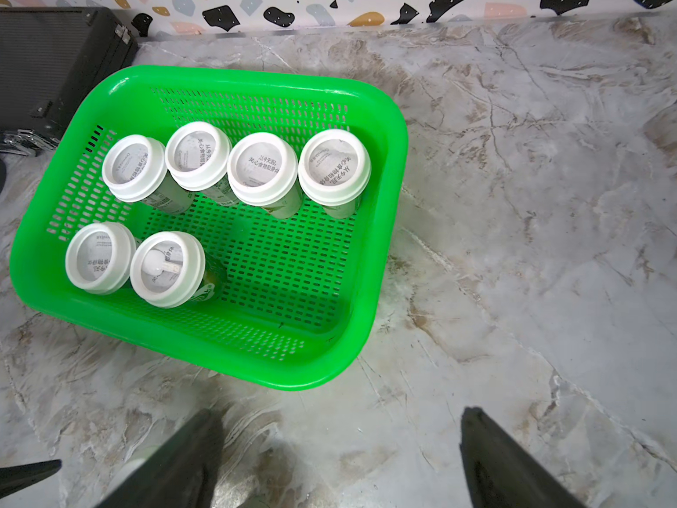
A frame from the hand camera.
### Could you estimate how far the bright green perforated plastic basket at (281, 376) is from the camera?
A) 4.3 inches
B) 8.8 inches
B)

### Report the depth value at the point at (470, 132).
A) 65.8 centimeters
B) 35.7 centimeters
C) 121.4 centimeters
B)

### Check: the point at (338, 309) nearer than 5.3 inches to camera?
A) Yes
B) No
B)

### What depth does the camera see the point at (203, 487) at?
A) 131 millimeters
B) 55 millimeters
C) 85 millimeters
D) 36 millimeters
C)

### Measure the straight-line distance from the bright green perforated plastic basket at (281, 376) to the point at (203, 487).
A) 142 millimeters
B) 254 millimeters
A)

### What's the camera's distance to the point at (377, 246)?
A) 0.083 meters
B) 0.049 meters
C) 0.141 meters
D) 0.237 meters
D)

